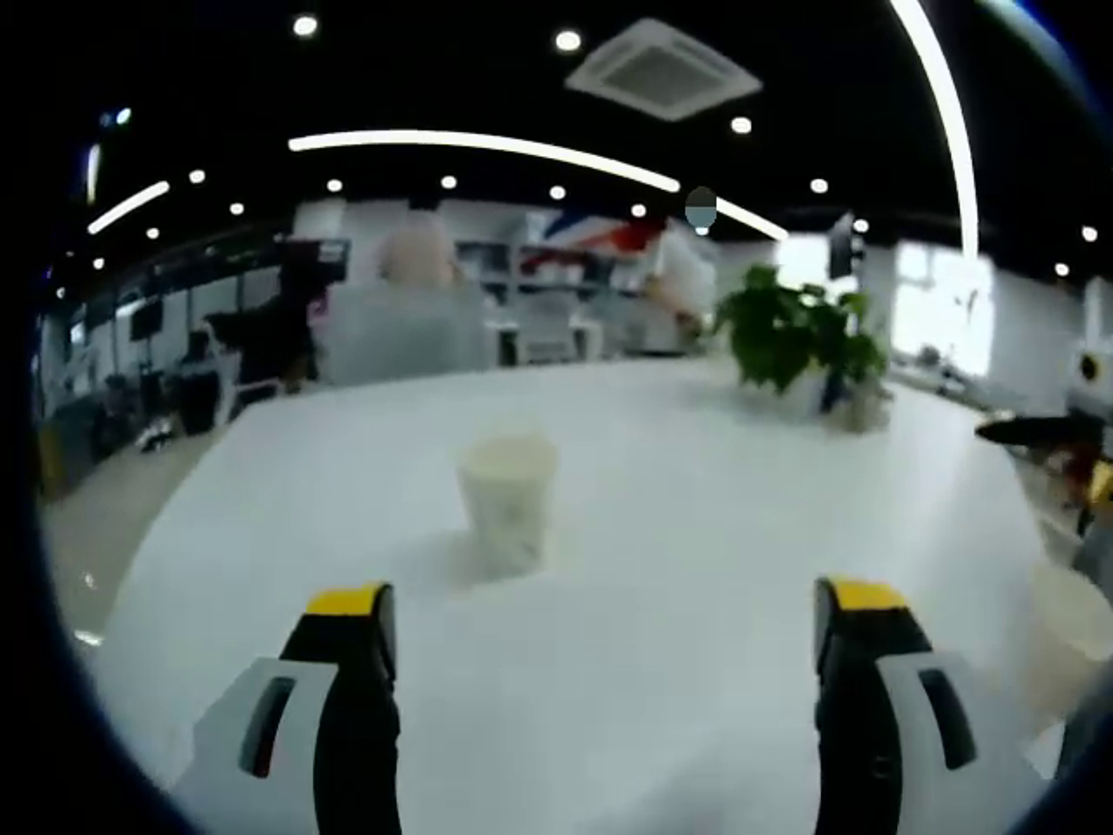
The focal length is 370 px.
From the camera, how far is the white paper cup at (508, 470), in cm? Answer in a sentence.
The white paper cup at (508, 470) has a depth from the camera of 23.5 cm.

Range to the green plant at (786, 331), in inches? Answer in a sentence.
The green plant at (786, 331) sits 23.0 in from the camera.

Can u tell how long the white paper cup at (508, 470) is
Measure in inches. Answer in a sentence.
The maximum extent of the white paper cup at (508, 470) is roughly 3.9 in.

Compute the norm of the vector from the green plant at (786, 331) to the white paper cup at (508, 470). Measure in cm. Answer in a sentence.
The white paper cup at (508, 470) lies at a distance from the green plant at (786, 331) of about 56.8 cm.

